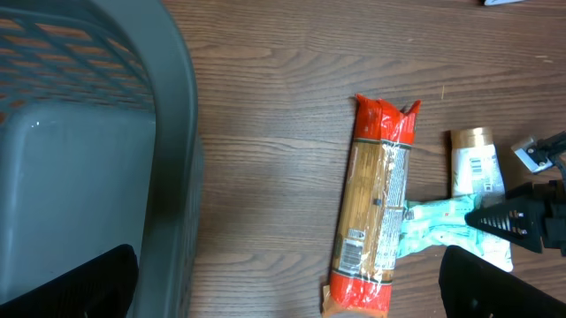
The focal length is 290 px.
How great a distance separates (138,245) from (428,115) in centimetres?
43.7

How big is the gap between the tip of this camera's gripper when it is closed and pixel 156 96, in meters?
0.09

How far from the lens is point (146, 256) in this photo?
0.13 m

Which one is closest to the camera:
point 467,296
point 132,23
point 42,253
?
point 467,296

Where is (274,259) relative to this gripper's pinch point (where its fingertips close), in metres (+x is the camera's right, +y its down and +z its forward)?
(-0.012, 0.105, 0.305)

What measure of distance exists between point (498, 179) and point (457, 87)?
141 mm

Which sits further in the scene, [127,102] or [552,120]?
[552,120]

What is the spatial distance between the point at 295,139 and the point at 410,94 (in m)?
0.18

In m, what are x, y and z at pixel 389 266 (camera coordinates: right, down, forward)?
(0.139, 0.140, 0.376)

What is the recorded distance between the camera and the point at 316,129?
1.318ft

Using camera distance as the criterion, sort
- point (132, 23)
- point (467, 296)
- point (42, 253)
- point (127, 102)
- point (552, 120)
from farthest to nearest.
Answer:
1. point (552, 120)
2. point (42, 253)
3. point (127, 102)
4. point (132, 23)
5. point (467, 296)

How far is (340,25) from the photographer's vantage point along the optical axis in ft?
1.32

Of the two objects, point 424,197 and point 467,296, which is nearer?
point 467,296

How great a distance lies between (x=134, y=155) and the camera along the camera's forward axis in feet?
1.20

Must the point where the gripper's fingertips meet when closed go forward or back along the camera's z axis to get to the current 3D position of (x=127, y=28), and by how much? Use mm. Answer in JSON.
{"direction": "forward", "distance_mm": 31}

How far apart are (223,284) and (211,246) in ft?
0.18

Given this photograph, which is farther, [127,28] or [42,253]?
[42,253]

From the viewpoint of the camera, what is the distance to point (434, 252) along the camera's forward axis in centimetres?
41.7

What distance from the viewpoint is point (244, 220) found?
1.299ft

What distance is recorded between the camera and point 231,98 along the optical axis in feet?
1.28

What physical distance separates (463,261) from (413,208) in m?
0.33

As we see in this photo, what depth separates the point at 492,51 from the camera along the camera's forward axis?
422 mm

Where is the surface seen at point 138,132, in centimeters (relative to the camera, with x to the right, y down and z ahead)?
(-18.7, -3.6, 36.7)

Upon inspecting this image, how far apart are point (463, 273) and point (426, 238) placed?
0.35 meters

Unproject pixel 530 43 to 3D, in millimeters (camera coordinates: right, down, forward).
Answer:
(369, -175, 426)

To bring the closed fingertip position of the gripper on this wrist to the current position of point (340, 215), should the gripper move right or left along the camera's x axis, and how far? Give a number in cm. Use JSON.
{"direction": "right", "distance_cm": 7.9}

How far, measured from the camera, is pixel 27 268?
1.156ft
